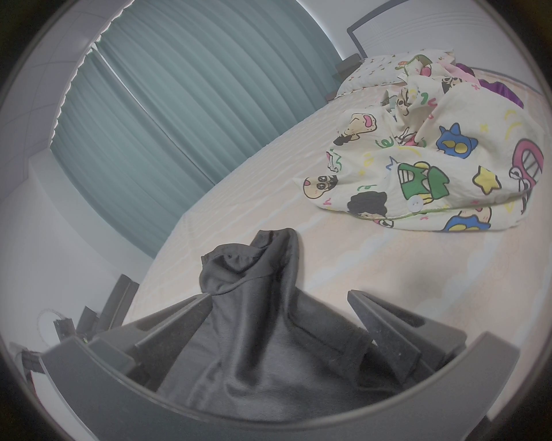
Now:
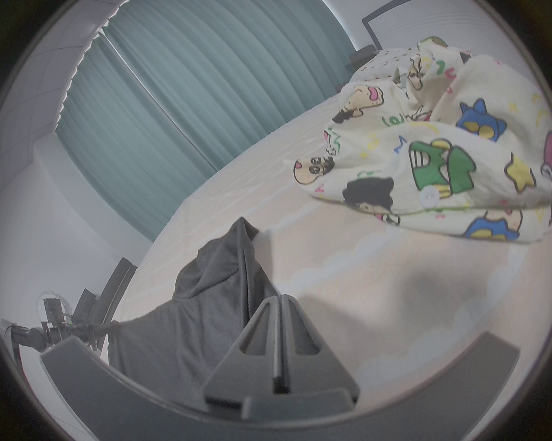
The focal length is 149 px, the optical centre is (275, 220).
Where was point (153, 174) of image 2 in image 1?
[151, 189]
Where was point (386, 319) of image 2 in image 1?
[391, 298]
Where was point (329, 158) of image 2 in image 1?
[334, 176]
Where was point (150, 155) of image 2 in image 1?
[147, 170]
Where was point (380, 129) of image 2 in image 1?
[374, 149]
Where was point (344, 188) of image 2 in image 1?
[348, 201]
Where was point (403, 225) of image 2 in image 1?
[396, 227]
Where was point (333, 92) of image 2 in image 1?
[322, 103]
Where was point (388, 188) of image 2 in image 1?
[383, 200]
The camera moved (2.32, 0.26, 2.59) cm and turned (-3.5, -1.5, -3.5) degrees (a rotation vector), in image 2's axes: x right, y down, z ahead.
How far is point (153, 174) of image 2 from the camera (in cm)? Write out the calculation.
Same point in image 1: (151, 189)
Lens distortion: too large to triangulate
Depth by eye ≈ 132.2 cm
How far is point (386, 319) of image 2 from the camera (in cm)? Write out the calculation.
Same point in image 1: (391, 298)
Lens distortion: too large to triangulate
Depth by eye ≈ 6.1 cm
